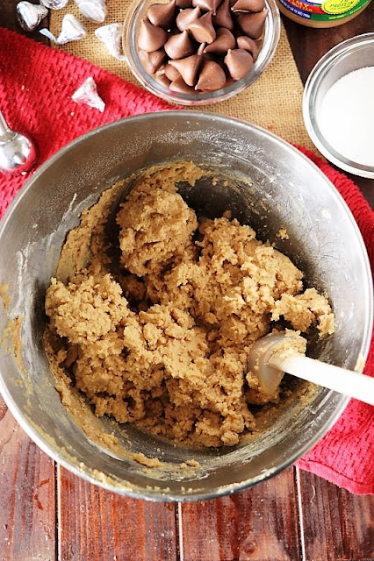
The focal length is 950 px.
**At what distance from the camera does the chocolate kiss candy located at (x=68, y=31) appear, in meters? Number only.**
0.695

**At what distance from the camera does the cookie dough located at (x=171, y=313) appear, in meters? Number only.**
0.637

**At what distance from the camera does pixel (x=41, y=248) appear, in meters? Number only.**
0.616

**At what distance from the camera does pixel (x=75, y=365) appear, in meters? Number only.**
0.629

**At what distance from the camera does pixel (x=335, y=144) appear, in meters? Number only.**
0.690

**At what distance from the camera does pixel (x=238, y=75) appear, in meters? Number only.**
0.674

